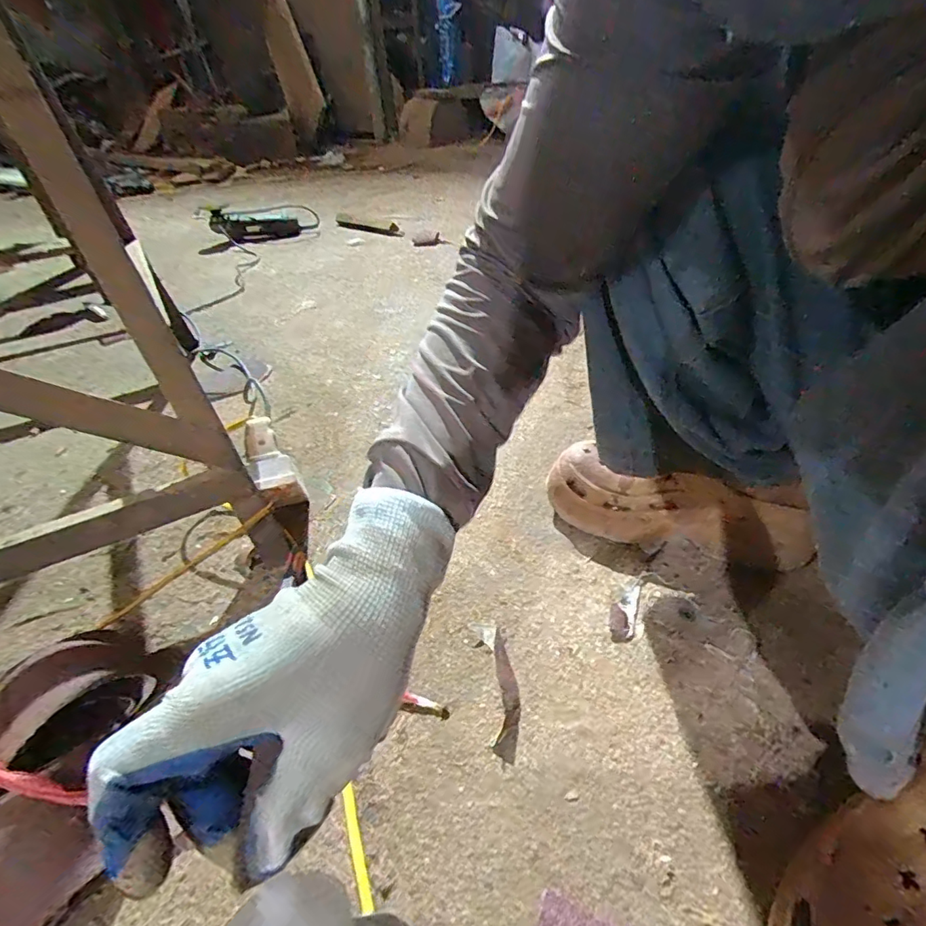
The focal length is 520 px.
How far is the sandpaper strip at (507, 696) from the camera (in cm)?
41.4
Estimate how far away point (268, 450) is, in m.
0.516
